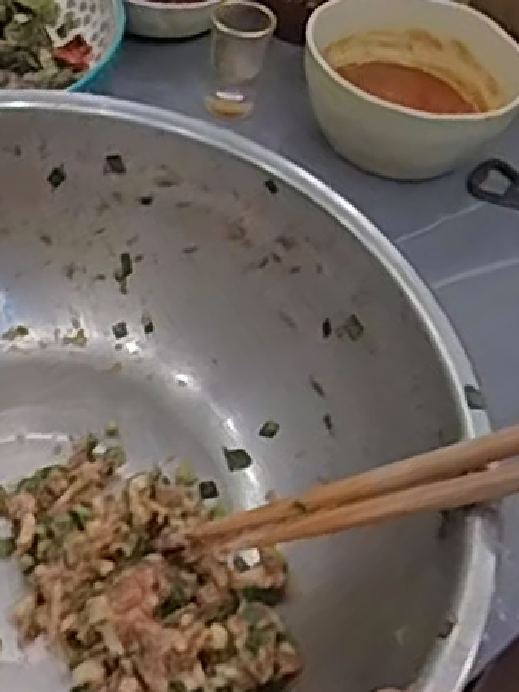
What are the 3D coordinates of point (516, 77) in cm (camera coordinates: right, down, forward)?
(13.7, -14.3, 49.7)

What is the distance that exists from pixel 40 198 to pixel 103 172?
1.14 inches

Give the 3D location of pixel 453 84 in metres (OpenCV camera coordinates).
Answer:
(0.113, -0.151, 0.539)

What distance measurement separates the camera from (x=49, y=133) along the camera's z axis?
0.36 metres

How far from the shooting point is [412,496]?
0.925 ft

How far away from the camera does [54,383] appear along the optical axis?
1.281 ft

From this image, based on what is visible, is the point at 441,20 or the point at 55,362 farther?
the point at 441,20

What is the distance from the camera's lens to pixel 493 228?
49.8cm

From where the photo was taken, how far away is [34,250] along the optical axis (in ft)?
1.27

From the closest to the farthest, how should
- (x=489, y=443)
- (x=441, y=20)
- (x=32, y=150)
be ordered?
1. (x=489, y=443)
2. (x=32, y=150)
3. (x=441, y=20)

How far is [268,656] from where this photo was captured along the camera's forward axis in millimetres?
313

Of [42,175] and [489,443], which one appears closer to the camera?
[489,443]

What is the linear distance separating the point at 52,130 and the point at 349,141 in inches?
7.29

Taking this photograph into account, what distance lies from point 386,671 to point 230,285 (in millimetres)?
161

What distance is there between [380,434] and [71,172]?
0.518ft

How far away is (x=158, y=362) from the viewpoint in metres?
0.40

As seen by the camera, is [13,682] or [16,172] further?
[16,172]

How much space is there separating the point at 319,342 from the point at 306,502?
7.4 centimetres

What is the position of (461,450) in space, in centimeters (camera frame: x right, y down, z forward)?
(5.7, 2.9, 28.1)

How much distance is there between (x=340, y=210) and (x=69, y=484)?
139 millimetres

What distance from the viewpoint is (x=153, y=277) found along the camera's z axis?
391mm

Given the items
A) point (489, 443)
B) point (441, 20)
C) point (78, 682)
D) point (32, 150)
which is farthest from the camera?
point (441, 20)

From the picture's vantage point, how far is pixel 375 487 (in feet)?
0.97
